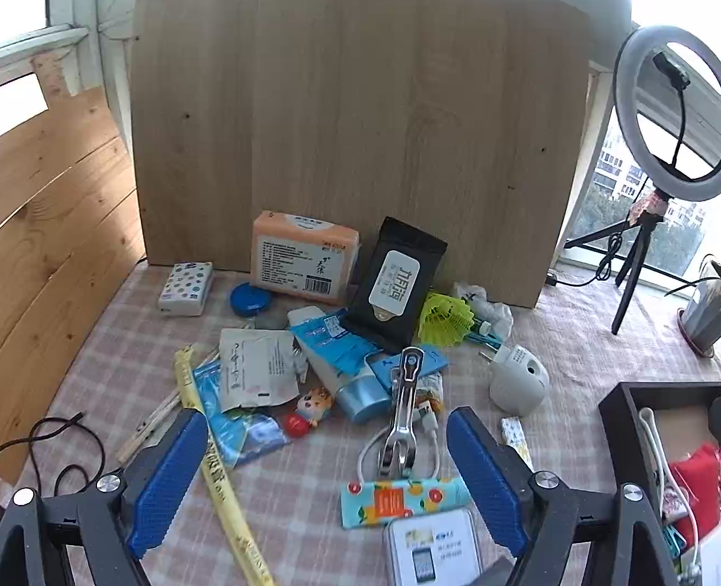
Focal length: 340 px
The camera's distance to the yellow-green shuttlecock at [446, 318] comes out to 0.361m.
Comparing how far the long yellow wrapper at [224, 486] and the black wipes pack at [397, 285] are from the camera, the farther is the black wipes pack.
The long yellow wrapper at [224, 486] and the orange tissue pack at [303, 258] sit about 0.229m from each other.
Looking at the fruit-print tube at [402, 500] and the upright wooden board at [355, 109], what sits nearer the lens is the fruit-print tube.
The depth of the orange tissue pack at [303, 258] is 0.343m.
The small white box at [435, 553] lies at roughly 0.179m from the camera.
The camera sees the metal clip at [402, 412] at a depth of 0.257m.
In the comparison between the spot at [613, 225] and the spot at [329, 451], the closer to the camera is the spot at [329, 451].
